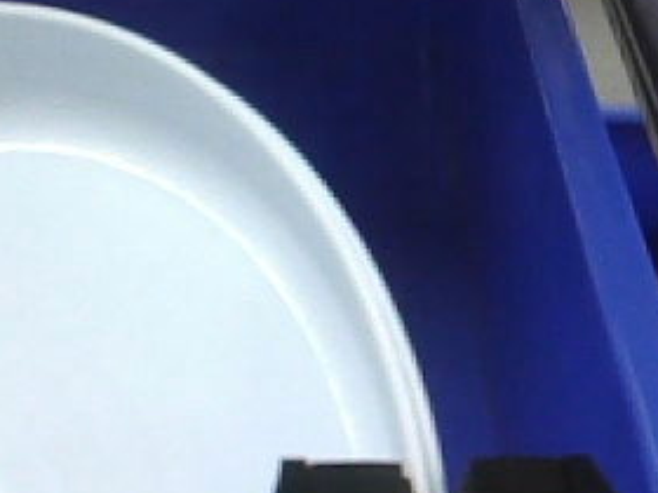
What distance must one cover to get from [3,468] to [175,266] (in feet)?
0.123

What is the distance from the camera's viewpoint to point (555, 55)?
0.376 metres

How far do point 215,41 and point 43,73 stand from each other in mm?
522

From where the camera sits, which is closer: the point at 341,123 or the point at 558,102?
the point at 558,102

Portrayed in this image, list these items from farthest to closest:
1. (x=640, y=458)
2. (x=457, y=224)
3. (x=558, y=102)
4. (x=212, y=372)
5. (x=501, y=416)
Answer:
(x=457, y=224) > (x=501, y=416) > (x=558, y=102) > (x=640, y=458) > (x=212, y=372)

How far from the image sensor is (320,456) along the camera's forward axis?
0.152 meters

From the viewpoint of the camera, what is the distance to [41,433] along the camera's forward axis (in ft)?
0.553

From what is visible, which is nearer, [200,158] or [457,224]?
[200,158]

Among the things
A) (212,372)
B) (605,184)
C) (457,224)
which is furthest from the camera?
(457,224)

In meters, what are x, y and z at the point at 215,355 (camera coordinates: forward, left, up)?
(0.160, 0.015, -0.015)

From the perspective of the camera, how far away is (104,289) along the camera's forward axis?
0.168 m

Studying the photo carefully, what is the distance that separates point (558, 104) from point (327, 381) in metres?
0.221

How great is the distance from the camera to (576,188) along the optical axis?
327mm

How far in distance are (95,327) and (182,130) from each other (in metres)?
0.031

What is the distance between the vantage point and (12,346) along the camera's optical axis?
17.3cm

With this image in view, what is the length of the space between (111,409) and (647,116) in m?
0.557

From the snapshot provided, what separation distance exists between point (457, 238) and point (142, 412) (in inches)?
16.19

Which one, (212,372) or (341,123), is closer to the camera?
(212,372)

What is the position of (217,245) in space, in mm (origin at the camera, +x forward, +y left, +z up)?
(166, 16, 0)

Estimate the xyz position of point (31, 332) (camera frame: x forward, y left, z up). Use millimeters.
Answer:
(172, 42, -12)

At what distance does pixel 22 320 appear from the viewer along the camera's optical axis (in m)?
0.173

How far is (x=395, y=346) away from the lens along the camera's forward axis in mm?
128

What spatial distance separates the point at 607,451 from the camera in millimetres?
293
